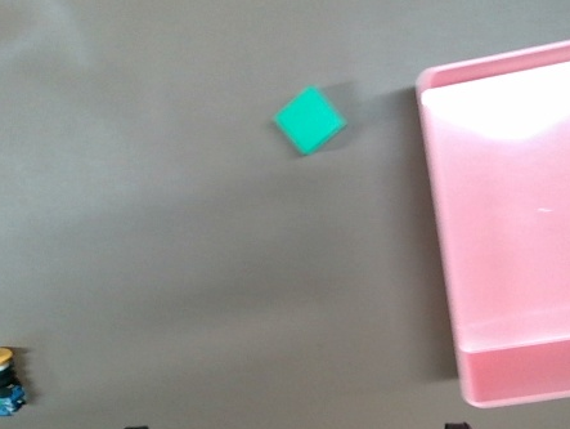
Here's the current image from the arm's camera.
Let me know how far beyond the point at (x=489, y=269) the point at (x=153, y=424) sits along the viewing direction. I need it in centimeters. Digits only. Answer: 11.2
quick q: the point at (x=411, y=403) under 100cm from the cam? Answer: yes
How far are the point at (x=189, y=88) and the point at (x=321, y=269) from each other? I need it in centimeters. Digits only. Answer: 24.3
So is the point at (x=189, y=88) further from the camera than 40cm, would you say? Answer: yes
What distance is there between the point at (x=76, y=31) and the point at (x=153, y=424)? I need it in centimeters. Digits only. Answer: 47.3
